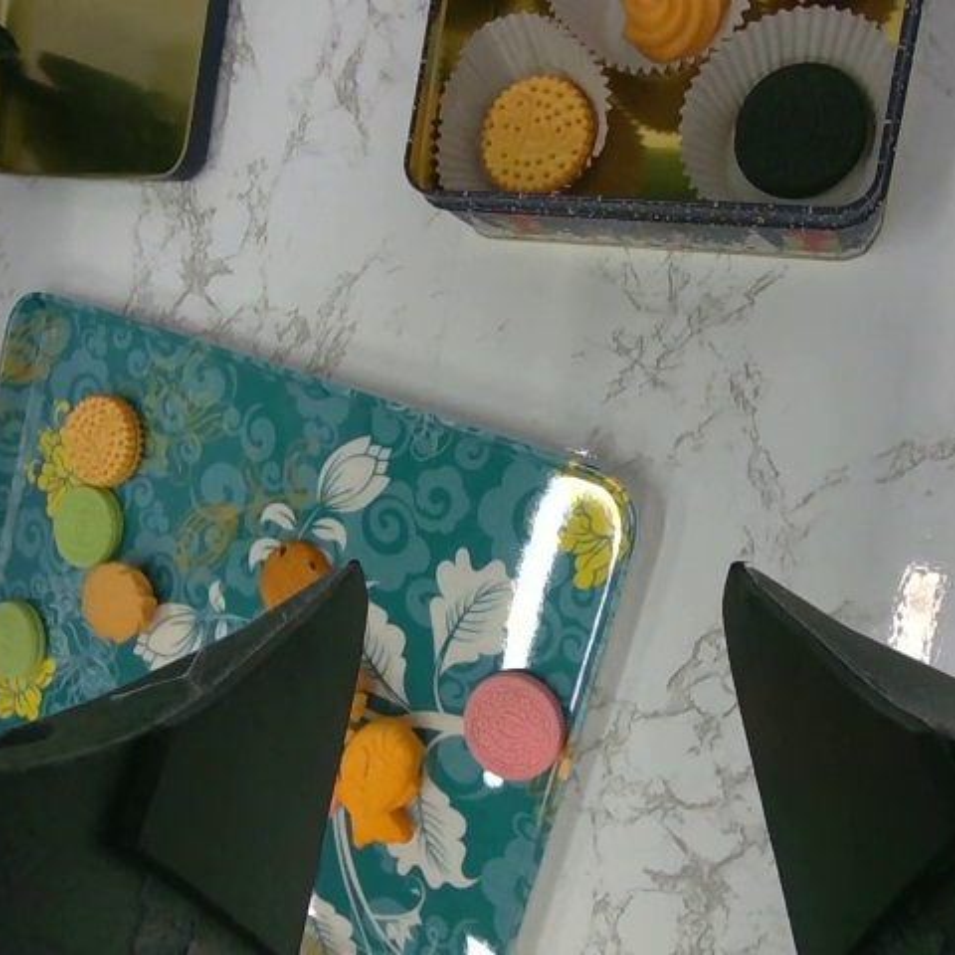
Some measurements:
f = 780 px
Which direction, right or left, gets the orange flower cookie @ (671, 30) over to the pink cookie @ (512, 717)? left
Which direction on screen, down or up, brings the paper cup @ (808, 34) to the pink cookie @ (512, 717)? down
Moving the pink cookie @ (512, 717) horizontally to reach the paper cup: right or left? right
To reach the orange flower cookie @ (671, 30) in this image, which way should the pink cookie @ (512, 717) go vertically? up
